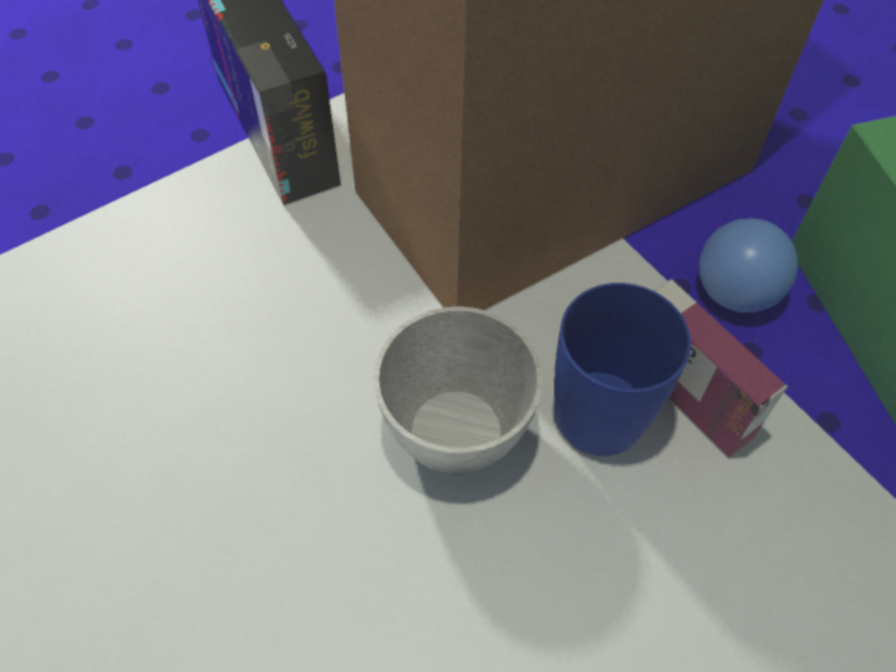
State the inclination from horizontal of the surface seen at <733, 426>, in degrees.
Roughly 90°
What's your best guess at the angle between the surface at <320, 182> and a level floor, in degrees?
Roughly 90°
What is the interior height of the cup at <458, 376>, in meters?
Roughly 0.05 m
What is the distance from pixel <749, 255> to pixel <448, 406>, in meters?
Roughly 0.15 m
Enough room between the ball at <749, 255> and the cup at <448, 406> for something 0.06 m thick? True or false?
True
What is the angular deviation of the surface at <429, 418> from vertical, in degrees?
Roughly 90°
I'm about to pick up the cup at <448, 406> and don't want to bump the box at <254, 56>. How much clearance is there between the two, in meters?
Roughly 0.12 m
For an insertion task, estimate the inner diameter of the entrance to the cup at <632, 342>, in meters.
Roughly 0.05 m
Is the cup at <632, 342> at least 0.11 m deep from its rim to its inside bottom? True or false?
False
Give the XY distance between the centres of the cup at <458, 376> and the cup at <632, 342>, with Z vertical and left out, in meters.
Roughly 0.06 m
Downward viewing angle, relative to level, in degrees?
Roughly 57°
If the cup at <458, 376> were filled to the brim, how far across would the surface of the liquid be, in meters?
Roughly 0.06 m
